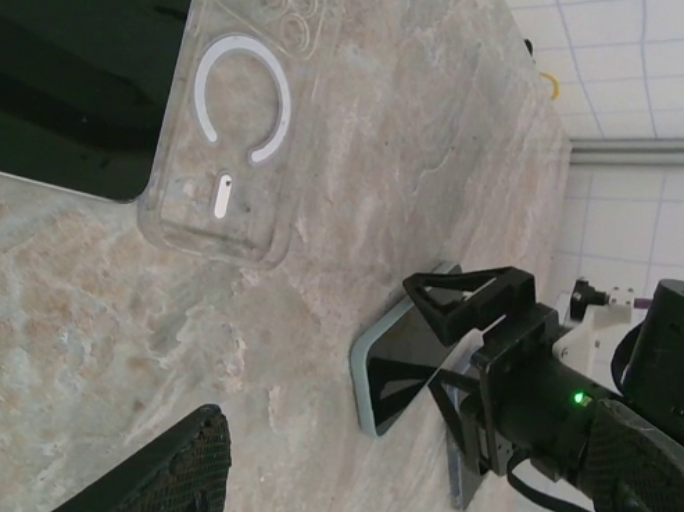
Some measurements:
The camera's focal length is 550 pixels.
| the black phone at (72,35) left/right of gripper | left |
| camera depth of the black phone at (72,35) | 17 cm |
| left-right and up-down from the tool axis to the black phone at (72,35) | left 11 cm, then up 5 cm |
